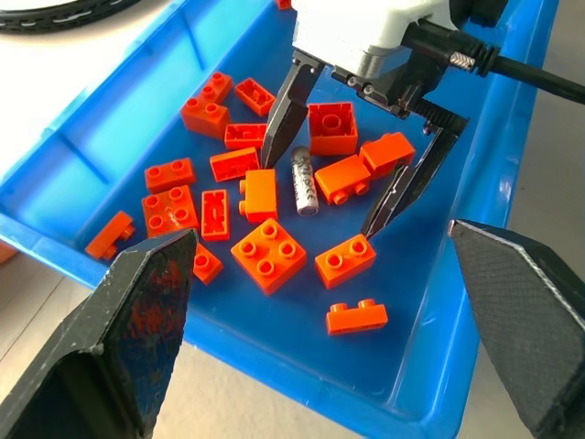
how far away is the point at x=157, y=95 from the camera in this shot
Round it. 24 centimetres
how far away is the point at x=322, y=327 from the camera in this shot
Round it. 19 centimetres
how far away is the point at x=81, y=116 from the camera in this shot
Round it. 20 centimetres
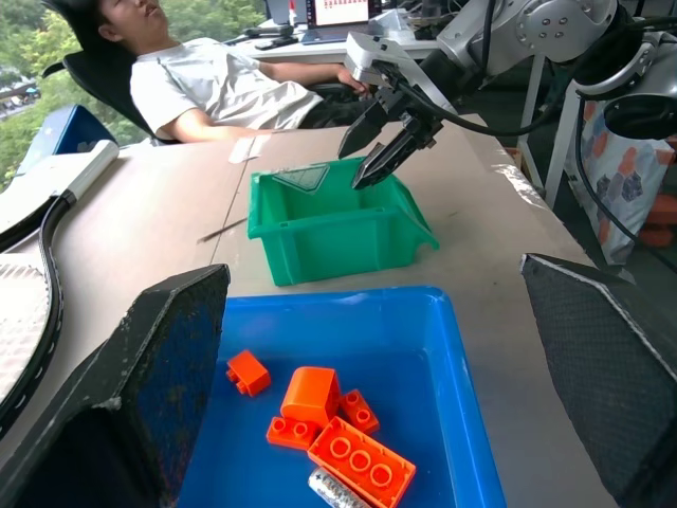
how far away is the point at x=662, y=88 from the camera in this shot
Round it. 31 centimetres
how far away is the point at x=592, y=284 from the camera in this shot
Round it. 7 centimetres
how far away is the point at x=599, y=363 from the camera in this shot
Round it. 7 centimetres
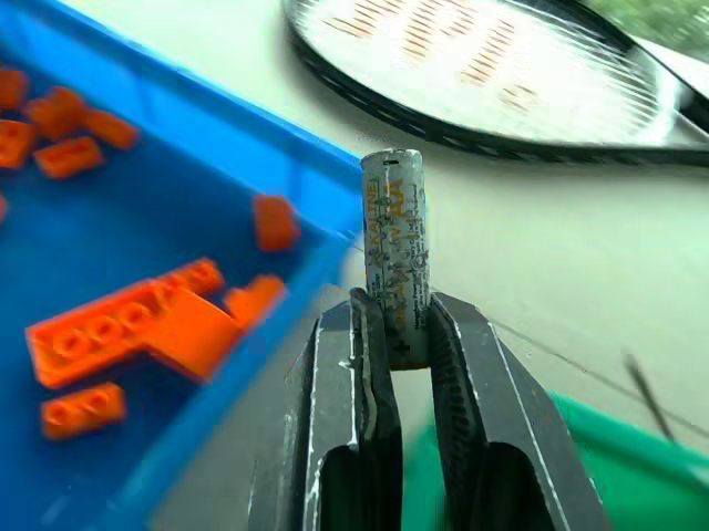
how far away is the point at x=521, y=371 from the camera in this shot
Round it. 7 centimetres
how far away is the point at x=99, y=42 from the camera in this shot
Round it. 26 centimetres
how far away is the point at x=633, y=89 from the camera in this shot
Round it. 36 centimetres
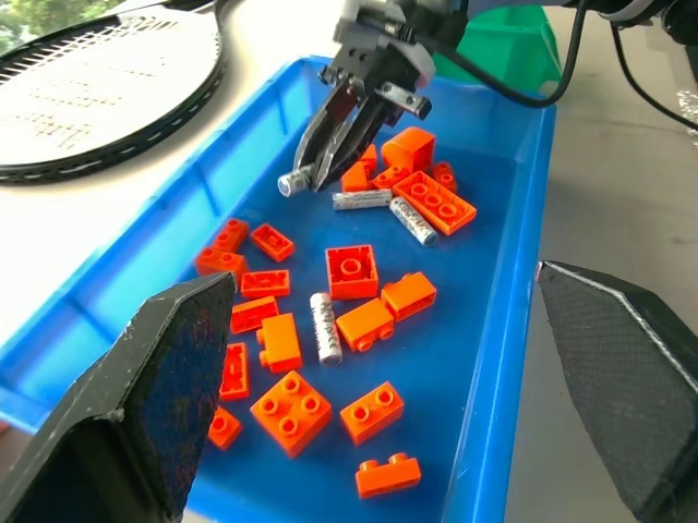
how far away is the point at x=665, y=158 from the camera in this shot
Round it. 37 centimetres
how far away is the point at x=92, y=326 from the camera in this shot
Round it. 24 centimetres
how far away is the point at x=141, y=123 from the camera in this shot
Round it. 41 centimetres
